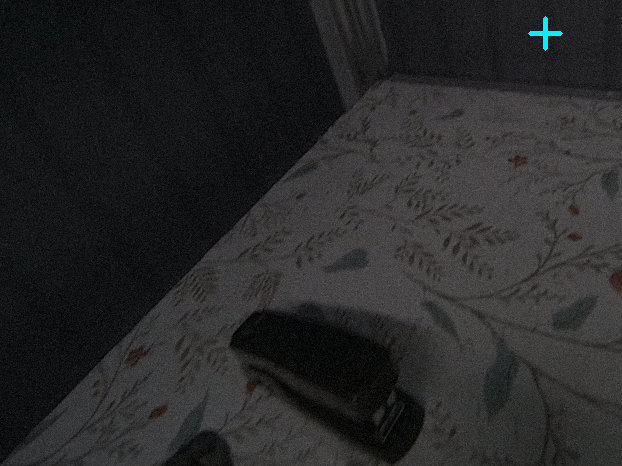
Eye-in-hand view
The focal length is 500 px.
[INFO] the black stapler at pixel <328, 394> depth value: 22.6 centimeters
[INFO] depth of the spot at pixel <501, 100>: 40.6 centimeters
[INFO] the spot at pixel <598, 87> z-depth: 38.6 centimeters
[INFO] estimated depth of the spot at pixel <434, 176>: 37.0 centimeters
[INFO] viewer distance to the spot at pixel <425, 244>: 32.5 centimeters
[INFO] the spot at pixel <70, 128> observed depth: 34.8 centimeters
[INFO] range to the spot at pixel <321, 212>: 38.7 centimeters
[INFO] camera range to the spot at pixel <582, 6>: 35.0 centimeters
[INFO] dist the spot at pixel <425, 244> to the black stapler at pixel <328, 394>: 13.1 centimeters
